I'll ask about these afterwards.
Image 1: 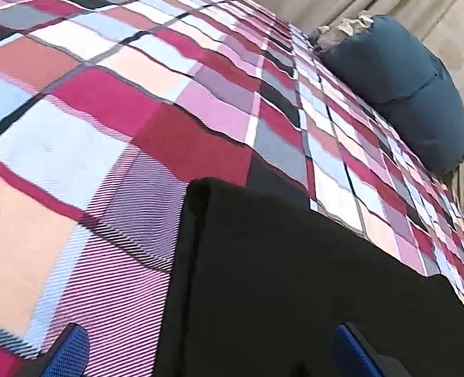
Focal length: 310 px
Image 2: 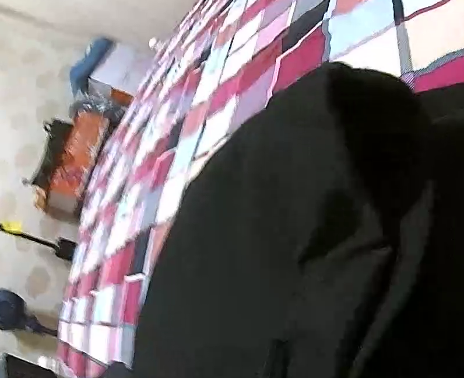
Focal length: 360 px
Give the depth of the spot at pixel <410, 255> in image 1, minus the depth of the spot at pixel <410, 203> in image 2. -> 213 millimetres
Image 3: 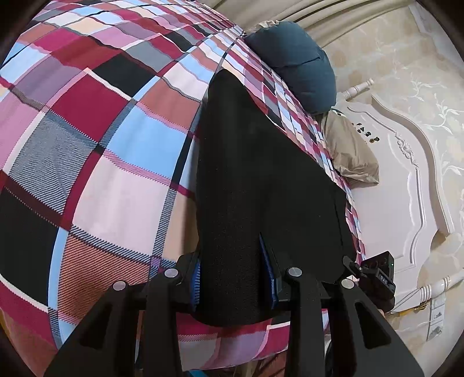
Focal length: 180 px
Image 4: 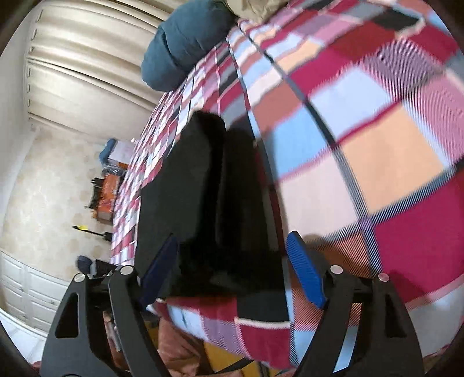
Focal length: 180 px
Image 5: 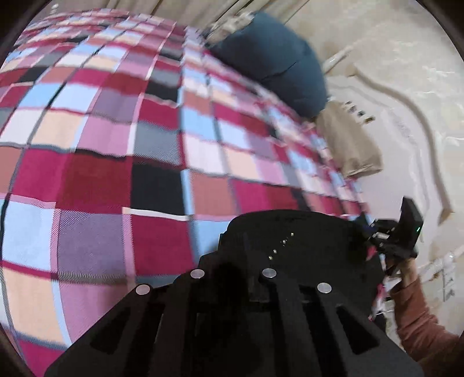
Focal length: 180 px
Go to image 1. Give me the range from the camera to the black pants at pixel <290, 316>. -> 140 millimetres
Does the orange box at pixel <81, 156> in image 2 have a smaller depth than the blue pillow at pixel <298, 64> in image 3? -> No
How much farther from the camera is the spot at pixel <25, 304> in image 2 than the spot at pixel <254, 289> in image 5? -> 1806 millimetres
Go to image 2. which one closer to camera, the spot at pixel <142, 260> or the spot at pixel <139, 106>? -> The spot at pixel <142, 260>
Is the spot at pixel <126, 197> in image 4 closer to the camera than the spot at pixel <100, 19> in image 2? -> Yes
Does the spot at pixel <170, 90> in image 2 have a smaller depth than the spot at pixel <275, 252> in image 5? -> No
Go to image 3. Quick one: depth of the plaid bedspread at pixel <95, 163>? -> 96 millimetres
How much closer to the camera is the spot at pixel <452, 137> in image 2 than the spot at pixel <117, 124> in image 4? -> 1608 millimetres
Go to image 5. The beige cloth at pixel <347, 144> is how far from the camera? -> 663 millimetres
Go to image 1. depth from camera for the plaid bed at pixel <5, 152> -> 118 millimetres
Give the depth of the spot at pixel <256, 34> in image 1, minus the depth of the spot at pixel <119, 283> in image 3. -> 525 millimetres
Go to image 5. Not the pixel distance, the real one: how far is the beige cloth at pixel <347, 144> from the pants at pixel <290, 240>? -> 721 millimetres
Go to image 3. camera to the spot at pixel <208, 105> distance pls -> 160 millimetres
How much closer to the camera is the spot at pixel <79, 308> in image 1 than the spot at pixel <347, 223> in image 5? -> 209 millimetres
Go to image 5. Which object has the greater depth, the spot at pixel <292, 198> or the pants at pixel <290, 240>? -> The spot at pixel <292, 198>
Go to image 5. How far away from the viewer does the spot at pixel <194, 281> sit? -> 77 millimetres
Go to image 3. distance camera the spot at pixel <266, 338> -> 152 millimetres
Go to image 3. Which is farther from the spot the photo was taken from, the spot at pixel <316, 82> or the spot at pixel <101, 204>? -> The spot at pixel <316, 82>
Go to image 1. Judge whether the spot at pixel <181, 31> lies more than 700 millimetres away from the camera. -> No
